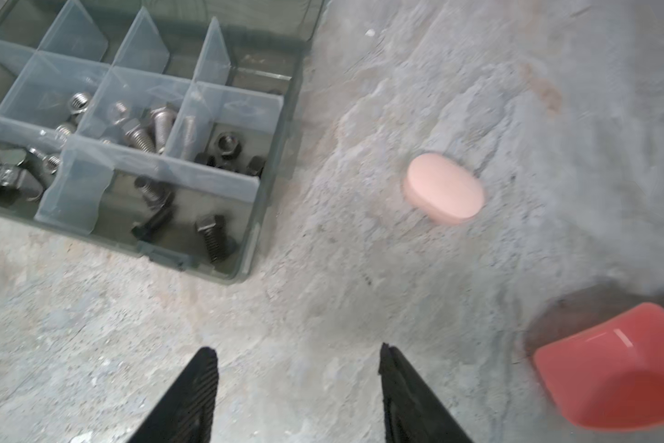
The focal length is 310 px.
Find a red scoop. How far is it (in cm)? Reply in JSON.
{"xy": [624, 373], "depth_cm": 19.0}
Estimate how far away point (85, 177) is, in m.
0.24
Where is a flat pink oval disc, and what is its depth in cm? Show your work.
Location: (443, 194)
Edges: (426, 214), (459, 165)
Span in the image = √((459 - 426)² + (214 - 165)²) = 59 px
Physical span ≈ 4.5 cm
Distance from the camera = focal length × physical span / span in the image = 310 × 4.5 / 59 = 23.6 cm
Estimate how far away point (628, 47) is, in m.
0.31
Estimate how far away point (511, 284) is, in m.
0.23
